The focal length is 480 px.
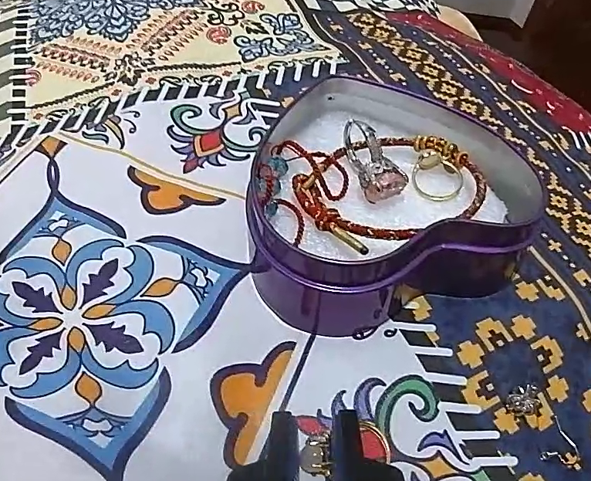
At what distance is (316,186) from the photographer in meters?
0.16

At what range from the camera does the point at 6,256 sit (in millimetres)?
148

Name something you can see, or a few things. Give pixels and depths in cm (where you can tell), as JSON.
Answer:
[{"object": "tiny hook", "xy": [562, 456], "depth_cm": 11.9}, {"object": "purple heart-shaped tin", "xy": [398, 265], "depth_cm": 12.9}, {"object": "patchwork bedspread", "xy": [70, 134], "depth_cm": 19.4}, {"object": "small silver earring", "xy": [523, 401], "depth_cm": 13.2}, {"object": "small gold ring", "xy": [315, 456]}]

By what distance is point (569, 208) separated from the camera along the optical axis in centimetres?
19.1

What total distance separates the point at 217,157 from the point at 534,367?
147 millimetres

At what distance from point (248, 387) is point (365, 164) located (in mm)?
86

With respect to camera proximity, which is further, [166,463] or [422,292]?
[422,292]

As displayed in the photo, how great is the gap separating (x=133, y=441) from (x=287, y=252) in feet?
0.21

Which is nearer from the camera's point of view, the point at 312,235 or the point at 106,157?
the point at 312,235

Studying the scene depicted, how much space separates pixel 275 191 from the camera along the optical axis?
0.494 feet

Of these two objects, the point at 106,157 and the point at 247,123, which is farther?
the point at 247,123

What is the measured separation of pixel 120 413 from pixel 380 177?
0.11 meters

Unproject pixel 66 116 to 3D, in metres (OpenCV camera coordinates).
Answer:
(-0.107, -0.061, 0.201)

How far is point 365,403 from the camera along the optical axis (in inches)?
5.11

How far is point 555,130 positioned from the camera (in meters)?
0.23

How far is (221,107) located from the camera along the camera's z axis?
21.7 cm

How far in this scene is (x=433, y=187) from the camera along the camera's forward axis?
157 millimetres

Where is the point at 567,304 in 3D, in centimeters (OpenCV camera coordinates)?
(10.1, 2.1, 15.5)
